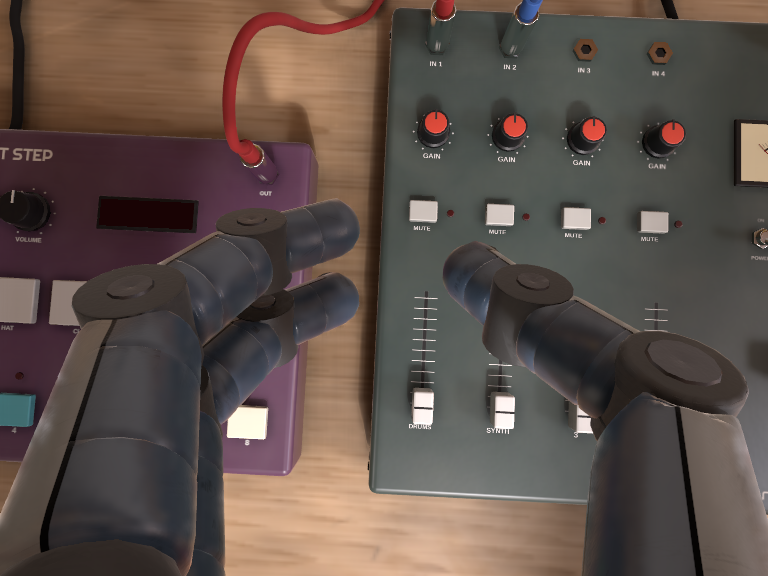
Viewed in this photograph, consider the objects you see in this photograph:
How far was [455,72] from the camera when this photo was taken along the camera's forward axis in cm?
26.3

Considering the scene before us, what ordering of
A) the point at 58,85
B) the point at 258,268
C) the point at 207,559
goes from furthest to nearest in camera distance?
the point at 58,85
the point at 258,268
the point at 207,559

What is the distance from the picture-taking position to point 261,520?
11.47 inches

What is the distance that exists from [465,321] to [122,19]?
32.0 cm

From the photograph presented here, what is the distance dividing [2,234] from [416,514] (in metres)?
0.310

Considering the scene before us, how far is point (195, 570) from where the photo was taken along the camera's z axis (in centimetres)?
6.1

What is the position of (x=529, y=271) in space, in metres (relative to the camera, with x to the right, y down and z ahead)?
(0.036, -0.004, 0.108)

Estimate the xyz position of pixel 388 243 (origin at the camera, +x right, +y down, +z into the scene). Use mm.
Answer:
(3, -26, 257)

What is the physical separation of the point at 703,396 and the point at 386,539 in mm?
268

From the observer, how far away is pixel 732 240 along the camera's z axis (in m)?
0.256

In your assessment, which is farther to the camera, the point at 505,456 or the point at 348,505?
the point at 348,505

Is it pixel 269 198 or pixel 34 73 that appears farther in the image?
pixel 34 73

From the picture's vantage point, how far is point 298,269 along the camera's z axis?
11.0 centimetres

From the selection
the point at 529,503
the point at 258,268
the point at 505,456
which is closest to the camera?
the point at 258,268

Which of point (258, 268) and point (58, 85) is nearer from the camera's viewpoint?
point (258, 268)

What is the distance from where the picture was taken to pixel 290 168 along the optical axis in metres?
0.265

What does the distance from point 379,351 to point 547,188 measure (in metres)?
0.137

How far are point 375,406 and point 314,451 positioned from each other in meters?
0.072

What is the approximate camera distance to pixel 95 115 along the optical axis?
310 millimetres

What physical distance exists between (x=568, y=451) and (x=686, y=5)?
318 mm

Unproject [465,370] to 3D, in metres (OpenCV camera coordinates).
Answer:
(0.047, 0.047, 0.252)

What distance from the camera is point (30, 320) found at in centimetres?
25.6

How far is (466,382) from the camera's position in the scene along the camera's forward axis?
0.252m
